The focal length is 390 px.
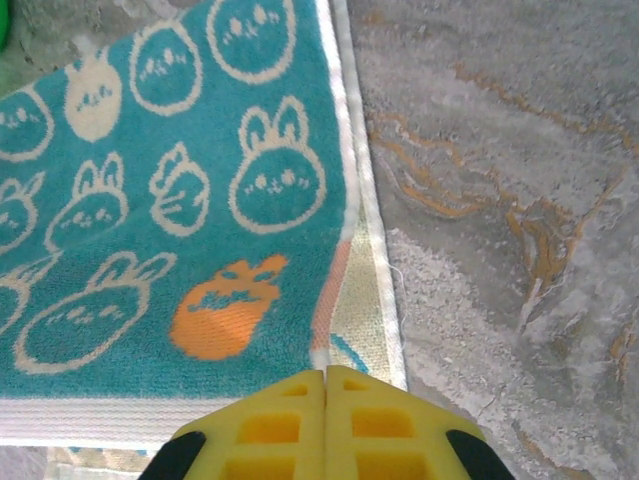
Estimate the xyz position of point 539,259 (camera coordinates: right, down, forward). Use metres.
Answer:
(0.084, 0.007, 0.148)

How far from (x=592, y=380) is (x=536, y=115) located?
0.330ft

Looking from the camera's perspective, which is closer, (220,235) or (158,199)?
(220,235)

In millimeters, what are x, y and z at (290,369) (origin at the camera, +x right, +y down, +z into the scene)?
(-9, 38, 116)

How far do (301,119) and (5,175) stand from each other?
219 millimetres

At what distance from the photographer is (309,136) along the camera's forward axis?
0.603ft

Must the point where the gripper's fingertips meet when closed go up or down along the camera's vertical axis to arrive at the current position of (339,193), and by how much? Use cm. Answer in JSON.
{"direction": "up", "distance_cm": 5.7}

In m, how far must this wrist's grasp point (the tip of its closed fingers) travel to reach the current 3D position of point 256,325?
0.05

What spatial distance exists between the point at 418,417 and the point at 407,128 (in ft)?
0.43

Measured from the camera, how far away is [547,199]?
0.15m

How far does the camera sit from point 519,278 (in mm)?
151

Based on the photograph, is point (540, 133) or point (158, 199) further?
point (158, 199)

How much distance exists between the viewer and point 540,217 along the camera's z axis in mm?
148

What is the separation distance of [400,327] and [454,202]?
0.190 feet

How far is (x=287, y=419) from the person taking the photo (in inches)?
2.83

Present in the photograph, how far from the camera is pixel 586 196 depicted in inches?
5.59

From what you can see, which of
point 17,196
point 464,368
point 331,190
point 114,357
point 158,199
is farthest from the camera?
point 17,196

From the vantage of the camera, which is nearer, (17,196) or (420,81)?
(420,81)

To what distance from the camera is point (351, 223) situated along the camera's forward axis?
0.17 metres

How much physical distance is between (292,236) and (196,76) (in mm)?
104

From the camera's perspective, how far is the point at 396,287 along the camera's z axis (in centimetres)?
17.1

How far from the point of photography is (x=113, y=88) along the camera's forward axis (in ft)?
0.75

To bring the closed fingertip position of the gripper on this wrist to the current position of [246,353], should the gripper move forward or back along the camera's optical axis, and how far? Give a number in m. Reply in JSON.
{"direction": "forward", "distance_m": 0.031}

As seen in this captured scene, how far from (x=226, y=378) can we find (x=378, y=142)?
116 millimetres

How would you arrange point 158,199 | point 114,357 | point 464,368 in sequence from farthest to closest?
point 158,199 > point 464,368 > point 114,357

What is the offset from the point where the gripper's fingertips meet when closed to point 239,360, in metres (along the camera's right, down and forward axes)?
(-0.027, 0.003, 0.030)

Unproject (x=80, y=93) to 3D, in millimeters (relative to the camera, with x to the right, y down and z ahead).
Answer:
(-148, -91, 238)
